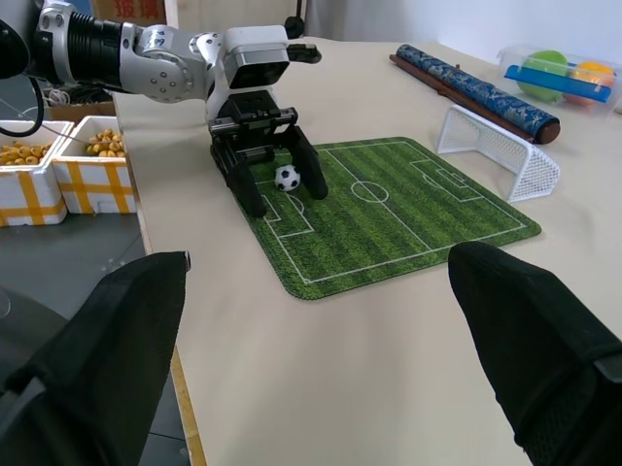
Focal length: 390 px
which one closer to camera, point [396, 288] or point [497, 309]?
Point [497, 309] is the nearer one.
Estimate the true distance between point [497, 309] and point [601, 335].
Best guess: 20 millimeters.
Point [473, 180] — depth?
It's about 386 millimeters away.
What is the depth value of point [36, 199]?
1329 millimeters or so.
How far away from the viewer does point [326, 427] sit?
The camera is 175 millimeters from point [326, 427].
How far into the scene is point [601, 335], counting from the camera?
Close to 60 millimeters.
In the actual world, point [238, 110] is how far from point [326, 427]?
Around 244 millimeters.
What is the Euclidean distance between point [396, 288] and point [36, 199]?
1480 millimeters
